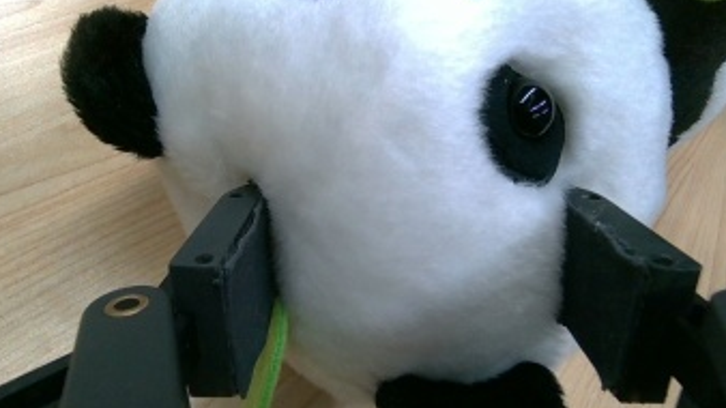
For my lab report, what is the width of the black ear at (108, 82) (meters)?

0.017

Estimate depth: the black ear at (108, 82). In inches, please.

3.7

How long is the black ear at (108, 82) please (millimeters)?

28

